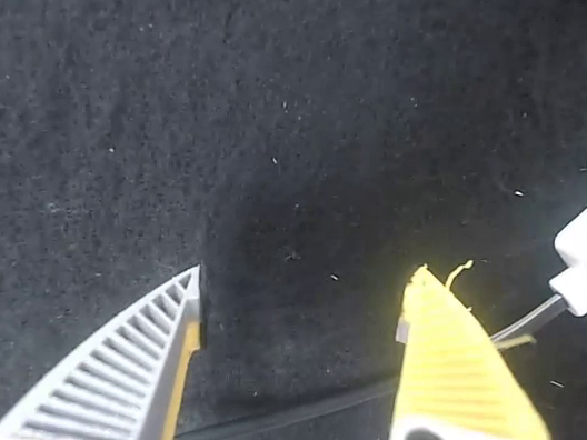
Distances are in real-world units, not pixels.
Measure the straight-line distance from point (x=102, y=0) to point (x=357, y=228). 3 in.
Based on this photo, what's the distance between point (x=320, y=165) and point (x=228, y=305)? 2 in.
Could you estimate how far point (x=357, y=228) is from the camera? 5 in.
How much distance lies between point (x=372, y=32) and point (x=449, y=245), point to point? 2 in.
